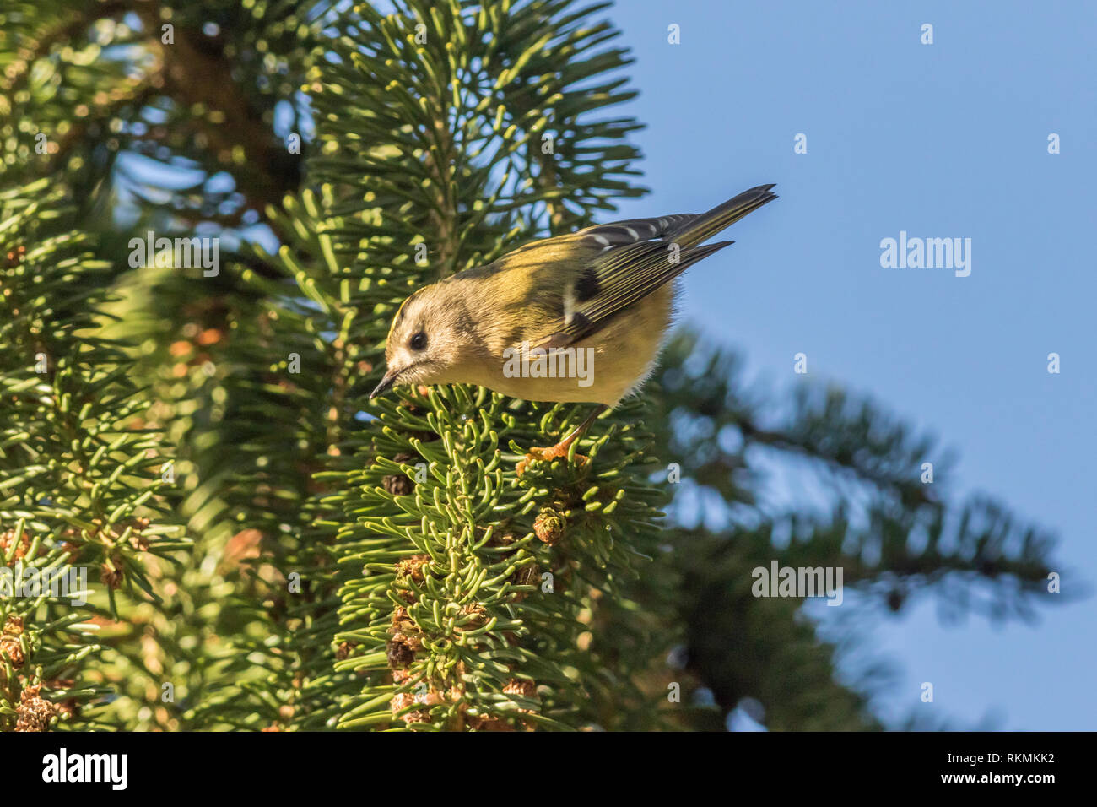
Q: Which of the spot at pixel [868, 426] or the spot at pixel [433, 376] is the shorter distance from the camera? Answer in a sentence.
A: That would be the spot at pixel [433, 376].
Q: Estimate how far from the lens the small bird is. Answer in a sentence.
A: It's 0.292 m away.
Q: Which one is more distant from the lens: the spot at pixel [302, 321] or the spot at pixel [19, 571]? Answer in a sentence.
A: I'd go with the spot at pixel [302, 321].
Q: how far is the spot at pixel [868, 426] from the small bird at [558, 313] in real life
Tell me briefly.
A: ~0.086 m
